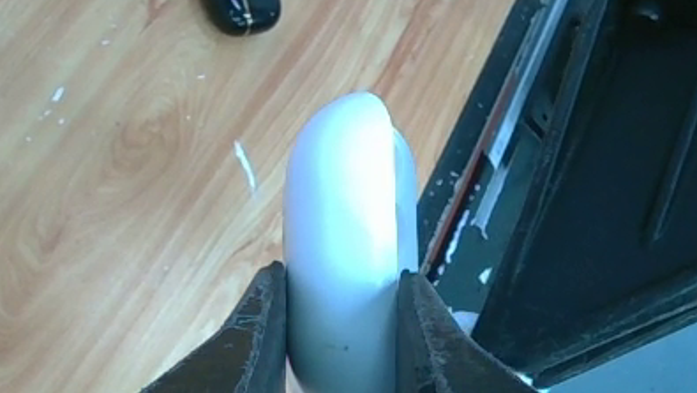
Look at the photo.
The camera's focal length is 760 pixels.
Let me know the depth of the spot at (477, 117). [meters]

0.552 m

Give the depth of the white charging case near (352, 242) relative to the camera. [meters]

0.137 m

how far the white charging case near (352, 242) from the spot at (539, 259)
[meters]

0.037 m

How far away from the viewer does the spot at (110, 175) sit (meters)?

0.379 m

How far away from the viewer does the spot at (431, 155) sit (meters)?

0.516 m

